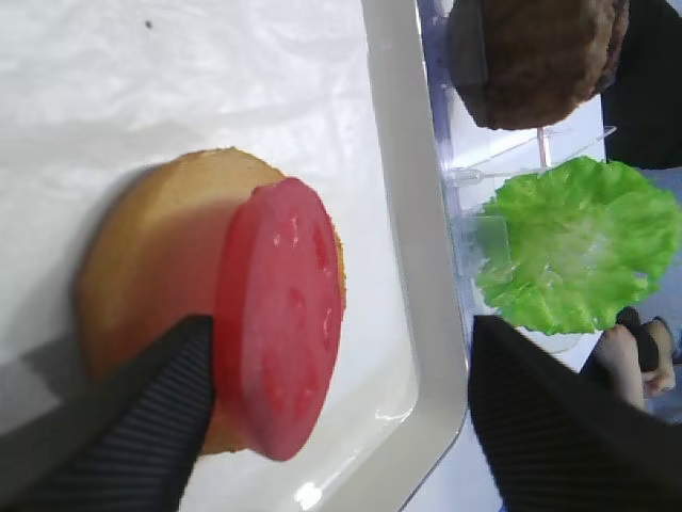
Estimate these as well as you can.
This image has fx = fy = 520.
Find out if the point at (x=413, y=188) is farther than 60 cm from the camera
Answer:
No
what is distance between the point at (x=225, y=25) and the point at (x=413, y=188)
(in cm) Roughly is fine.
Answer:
~12 cm
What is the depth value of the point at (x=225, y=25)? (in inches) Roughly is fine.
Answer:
That's 7 in.
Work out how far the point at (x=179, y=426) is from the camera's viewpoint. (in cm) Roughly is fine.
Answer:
It's roughly 10 cm from the lens.
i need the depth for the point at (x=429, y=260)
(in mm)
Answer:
The point at (x=429, y=260) sits about 263 mm away.
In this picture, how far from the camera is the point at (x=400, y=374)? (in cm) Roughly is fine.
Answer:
Close to 27 cm.
